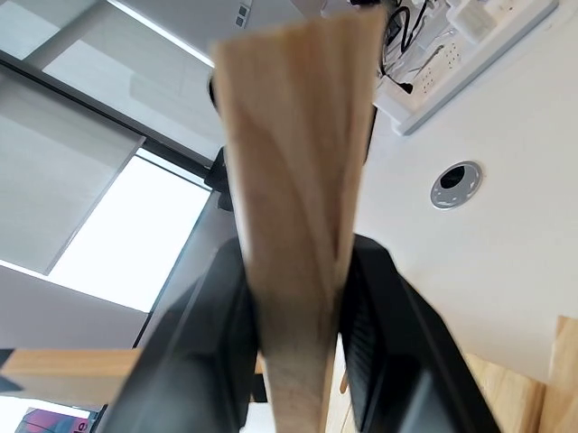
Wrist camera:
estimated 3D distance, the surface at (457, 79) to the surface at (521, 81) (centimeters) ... 8.7
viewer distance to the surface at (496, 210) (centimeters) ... 24.4
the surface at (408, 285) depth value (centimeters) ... 6.3
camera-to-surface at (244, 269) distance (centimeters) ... 6.6
